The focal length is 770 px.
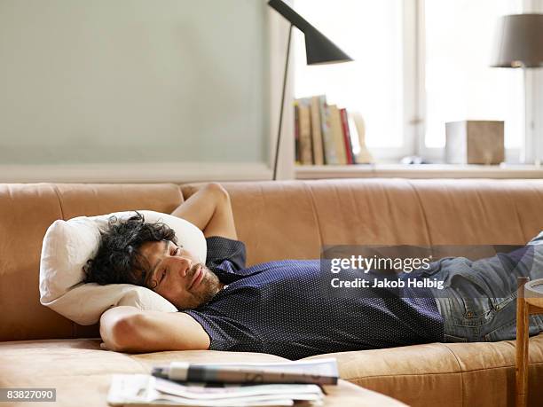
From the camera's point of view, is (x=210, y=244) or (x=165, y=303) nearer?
(x=165, y=303)

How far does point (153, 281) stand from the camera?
6.82ft

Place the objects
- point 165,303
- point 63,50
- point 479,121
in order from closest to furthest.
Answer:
point 165,303, point 63,50, point 479,121

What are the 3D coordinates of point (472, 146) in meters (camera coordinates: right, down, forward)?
(0.90, -0.25, 3.45)

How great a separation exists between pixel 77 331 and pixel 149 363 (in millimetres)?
633

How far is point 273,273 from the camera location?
2207 mm

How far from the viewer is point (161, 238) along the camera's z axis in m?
2.14

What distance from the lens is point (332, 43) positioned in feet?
9.34

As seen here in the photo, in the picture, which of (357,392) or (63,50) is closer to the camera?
(357,392)

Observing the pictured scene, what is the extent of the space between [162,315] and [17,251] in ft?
2.12

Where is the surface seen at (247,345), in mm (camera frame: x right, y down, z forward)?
(-60, 365, 1992)

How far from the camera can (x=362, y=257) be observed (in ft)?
7.84

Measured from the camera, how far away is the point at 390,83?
3.70 meters

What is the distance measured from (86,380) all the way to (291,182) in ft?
4.25

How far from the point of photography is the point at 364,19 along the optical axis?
11.9 ft

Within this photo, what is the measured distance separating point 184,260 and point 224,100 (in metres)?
1.13

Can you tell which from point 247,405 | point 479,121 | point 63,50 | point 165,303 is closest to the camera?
point 247,405

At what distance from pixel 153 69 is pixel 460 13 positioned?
5.37 ft

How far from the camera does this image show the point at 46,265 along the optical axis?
204 cm

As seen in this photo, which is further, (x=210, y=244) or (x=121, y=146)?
(x=121, y=146)

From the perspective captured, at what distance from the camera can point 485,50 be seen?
3.80 metres

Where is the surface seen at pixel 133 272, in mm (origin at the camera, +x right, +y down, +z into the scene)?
(-369, 185, 2074)

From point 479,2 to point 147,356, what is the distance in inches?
108
